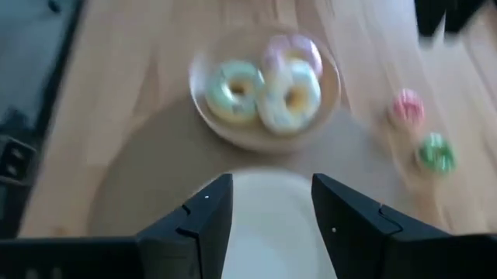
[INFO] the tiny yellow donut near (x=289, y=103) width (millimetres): 81
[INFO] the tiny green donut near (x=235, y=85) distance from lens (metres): 0.326
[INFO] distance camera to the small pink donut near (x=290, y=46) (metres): 0.357
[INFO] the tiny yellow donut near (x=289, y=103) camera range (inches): 11.9
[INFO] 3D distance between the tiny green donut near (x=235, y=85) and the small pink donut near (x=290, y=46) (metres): 0.103
